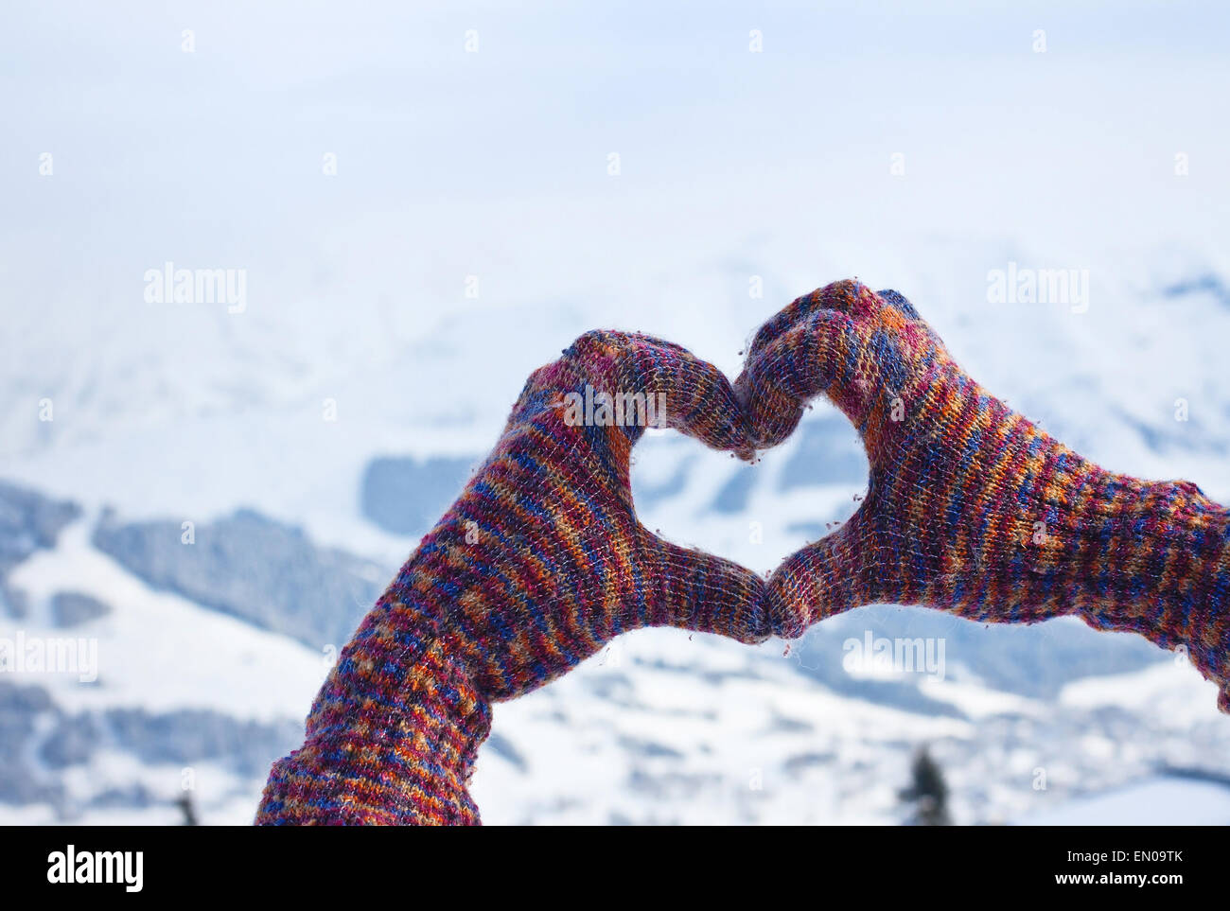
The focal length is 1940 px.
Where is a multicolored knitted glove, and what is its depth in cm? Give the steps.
Pixel: (519, 590)
Opposite edges: (312, 823), (711, 369)
Size in pixels = √((711 - 312)² + (823 - 369)²) = 604 px
Real size ≈ 18.5 cm
Distance = focal length · real size / size in pixels = 1940 · 18.5 / 604 = 59.4 cm
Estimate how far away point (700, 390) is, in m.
0.59
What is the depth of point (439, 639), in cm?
58.7
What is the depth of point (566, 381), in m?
0.60
